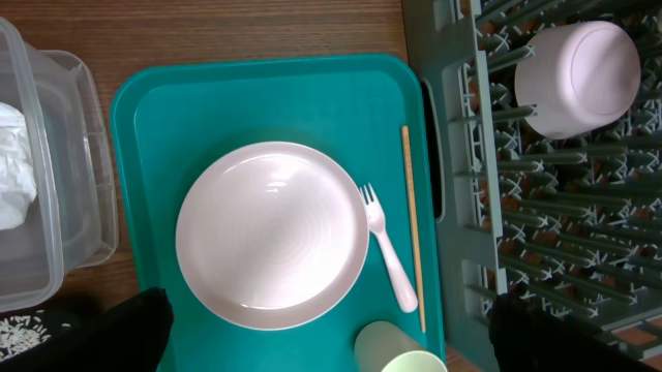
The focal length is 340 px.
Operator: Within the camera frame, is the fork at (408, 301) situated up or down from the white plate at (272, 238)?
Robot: down
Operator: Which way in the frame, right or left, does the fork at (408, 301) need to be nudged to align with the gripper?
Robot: left
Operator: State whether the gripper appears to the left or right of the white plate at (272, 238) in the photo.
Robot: right
